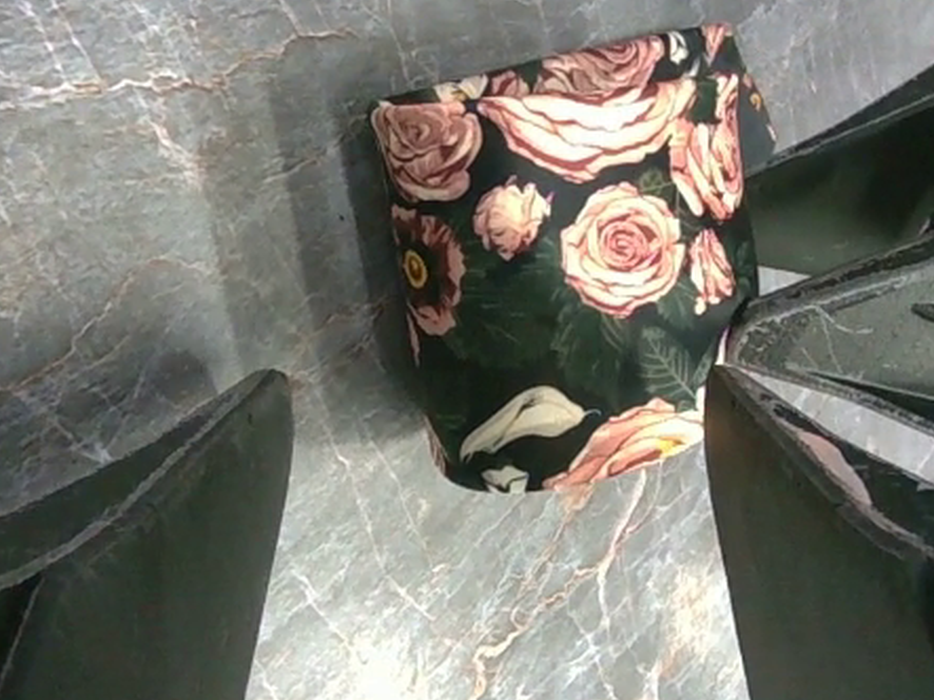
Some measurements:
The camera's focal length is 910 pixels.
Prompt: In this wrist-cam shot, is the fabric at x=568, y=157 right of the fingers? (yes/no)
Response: yes

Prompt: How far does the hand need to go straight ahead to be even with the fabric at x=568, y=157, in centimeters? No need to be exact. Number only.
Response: 3

